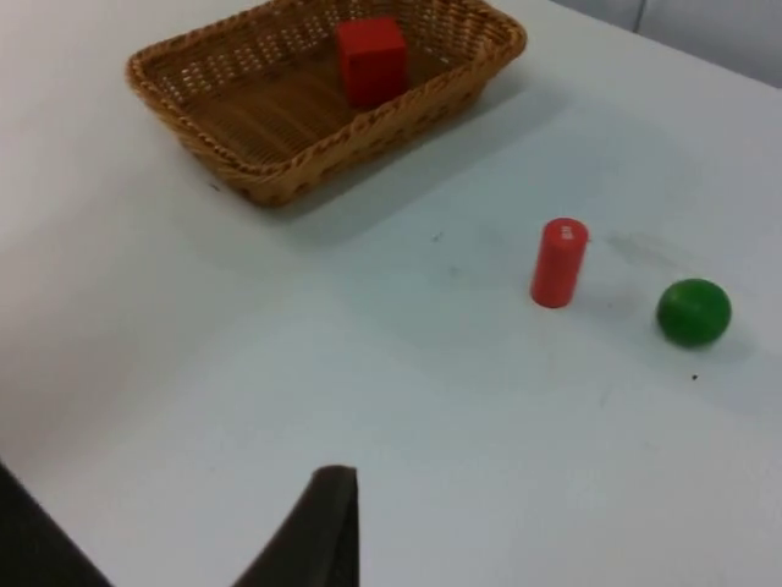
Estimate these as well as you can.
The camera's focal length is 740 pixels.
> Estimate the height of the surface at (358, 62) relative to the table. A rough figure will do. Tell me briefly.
The surface at (358, 62) is 0.06m above the table.
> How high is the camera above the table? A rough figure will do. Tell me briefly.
The lens's height over the table is 0.38m.
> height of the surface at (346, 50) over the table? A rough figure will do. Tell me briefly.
Measured up from the table, the surface at (346, 50) is at 0.07m.
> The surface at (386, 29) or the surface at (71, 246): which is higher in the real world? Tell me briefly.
Of the surface at (386, 29) and the surface at (71, 246), the surface at (386, 29) is higher.
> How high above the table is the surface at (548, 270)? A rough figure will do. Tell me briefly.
Measured up from the table, the surface at (548, 270) is at 0.03m.
